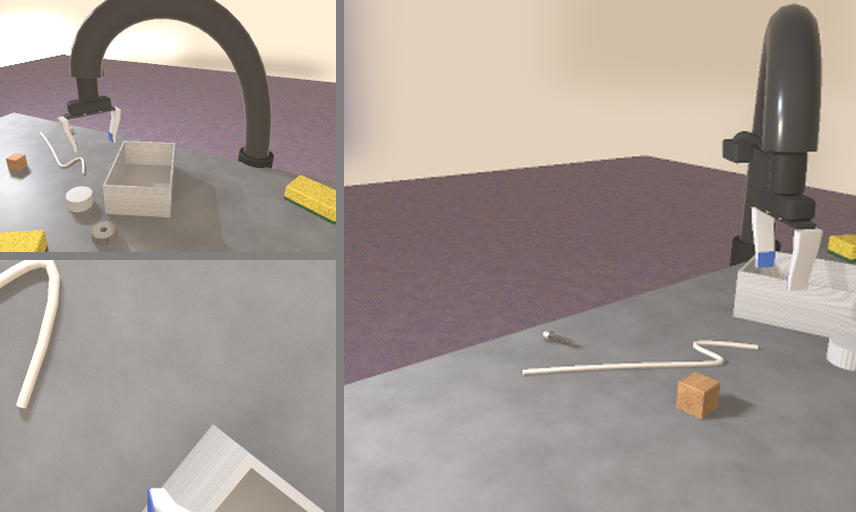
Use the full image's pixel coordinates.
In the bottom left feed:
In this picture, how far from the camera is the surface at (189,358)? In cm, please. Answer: 22.6
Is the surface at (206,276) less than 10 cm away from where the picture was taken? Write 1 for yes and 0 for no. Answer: 0
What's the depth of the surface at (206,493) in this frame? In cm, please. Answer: 17.3
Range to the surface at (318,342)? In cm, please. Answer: 23.3
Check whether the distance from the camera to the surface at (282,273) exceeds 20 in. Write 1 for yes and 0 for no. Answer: 0
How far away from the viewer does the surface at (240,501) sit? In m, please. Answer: 0.233
